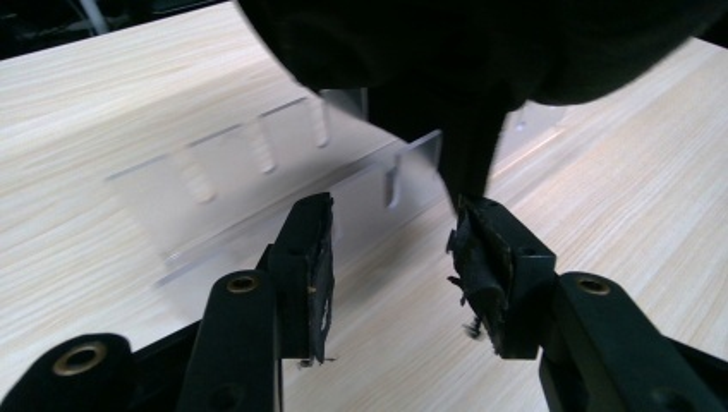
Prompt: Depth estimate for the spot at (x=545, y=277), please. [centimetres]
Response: About 7.1 centimetres from the camera.

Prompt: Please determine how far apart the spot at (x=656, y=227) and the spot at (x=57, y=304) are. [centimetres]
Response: That's roughly 36.4 centimetres.

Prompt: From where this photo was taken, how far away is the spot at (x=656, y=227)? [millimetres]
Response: Depth: 242 millimetres.

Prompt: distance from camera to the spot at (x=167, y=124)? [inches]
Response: It's 11.8 inches away.

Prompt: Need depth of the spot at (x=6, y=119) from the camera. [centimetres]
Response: About 30.0 centimetres from the camera.

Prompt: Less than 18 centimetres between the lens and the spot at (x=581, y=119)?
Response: No

